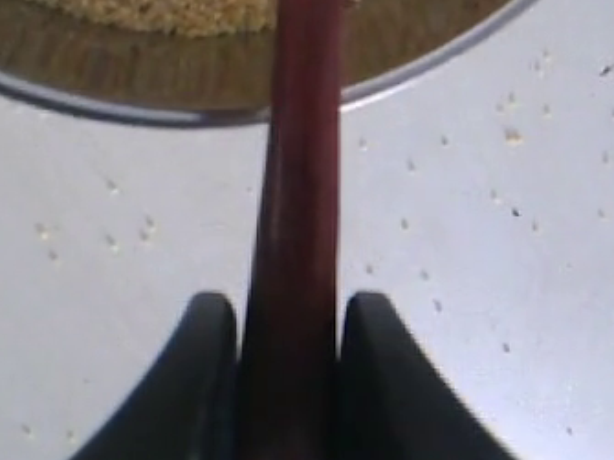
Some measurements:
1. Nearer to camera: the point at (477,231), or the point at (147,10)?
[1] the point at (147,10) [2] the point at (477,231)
1
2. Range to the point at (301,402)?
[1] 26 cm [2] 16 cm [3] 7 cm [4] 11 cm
4
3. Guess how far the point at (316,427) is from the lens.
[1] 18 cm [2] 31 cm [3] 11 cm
3
